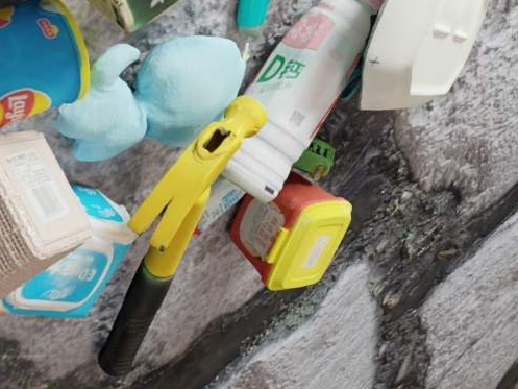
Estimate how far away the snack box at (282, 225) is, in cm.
85.7
